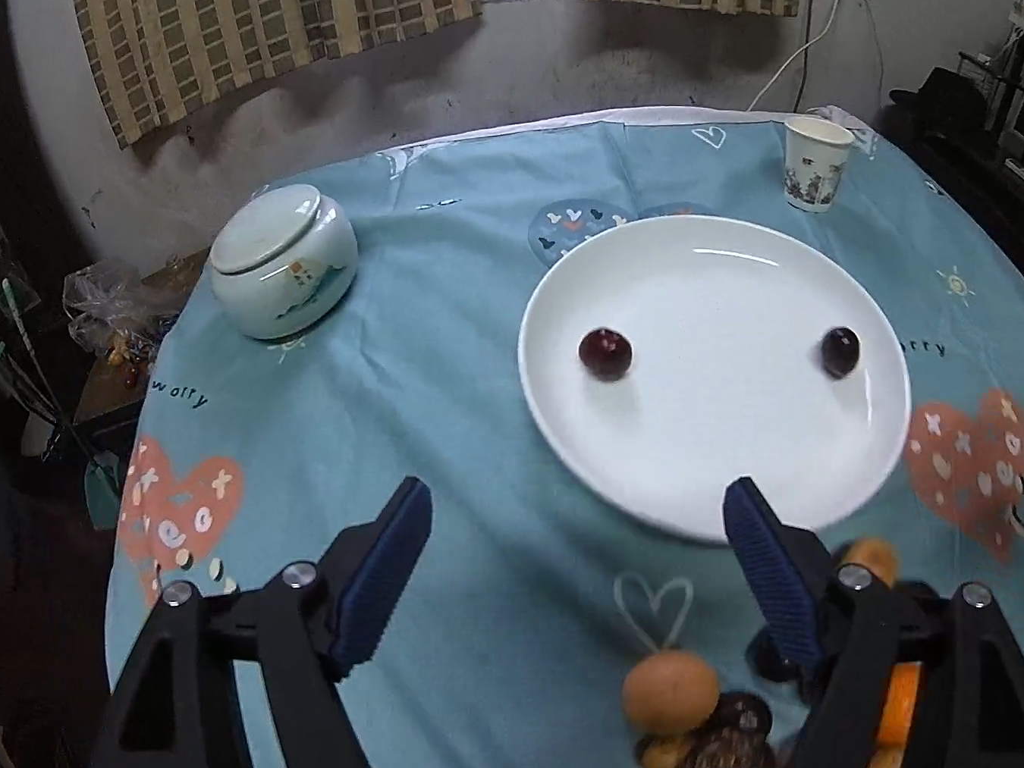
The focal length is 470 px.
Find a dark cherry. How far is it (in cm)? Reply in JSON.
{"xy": [607, 354], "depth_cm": 27.8}
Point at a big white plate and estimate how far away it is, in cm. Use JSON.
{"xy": [725, 310], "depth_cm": 32.4}
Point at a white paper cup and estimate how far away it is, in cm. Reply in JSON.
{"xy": [818, 145], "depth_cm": 35.2}
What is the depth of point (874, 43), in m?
0.82
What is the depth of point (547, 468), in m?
0.26
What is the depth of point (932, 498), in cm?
22.6
